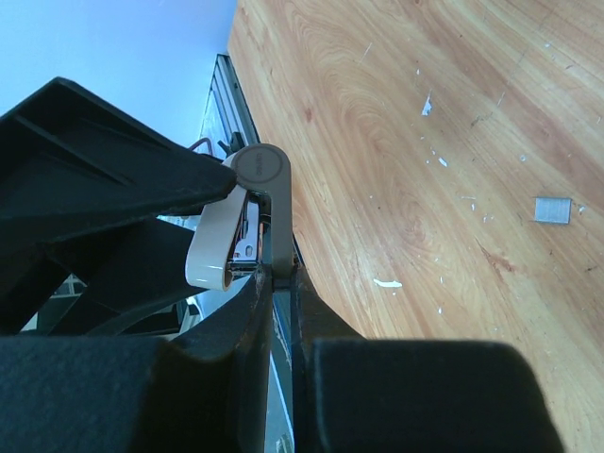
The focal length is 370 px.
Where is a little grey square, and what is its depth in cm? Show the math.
Pixel: (553, 209)
Edge pixels: (552, 224), (553, 197)
Size in pixels = √((553 - 552)² + (224 - 197)²) = 27 px
Physical size ≈ 1.3 cm
Distance = focal length × physical size / size in pixels = 370 × 1.3 / 27 = 17.8 cm
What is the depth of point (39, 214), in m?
0.117
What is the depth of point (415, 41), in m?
0.263
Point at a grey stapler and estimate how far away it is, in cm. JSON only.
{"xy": [272, 193], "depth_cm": 15.1}
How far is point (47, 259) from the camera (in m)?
0.176
